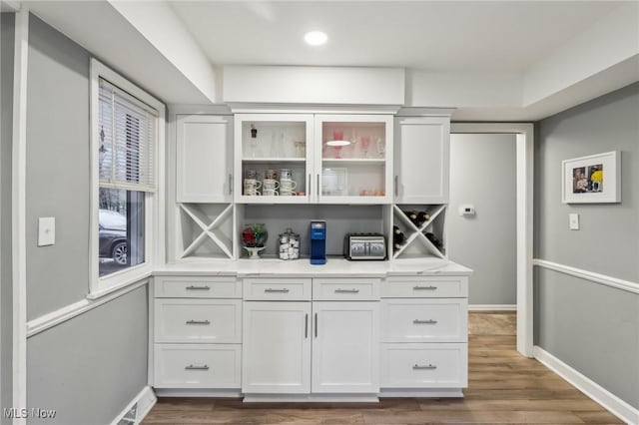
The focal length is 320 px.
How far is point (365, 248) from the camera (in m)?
2.56
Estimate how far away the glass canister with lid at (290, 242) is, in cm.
264.6
